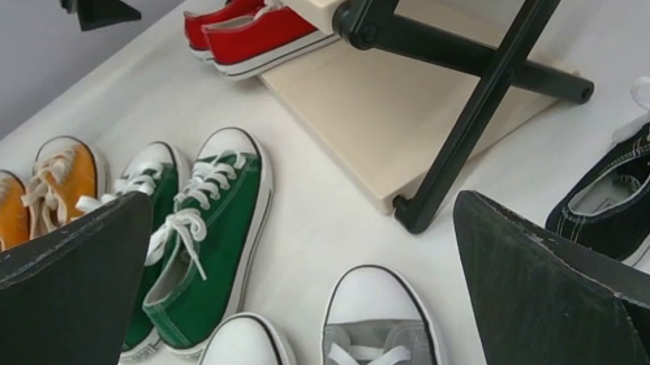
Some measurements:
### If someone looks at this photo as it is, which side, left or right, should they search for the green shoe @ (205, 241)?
left

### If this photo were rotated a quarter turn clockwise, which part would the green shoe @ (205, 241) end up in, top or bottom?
top

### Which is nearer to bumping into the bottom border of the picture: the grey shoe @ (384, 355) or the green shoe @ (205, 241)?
the grey shoe

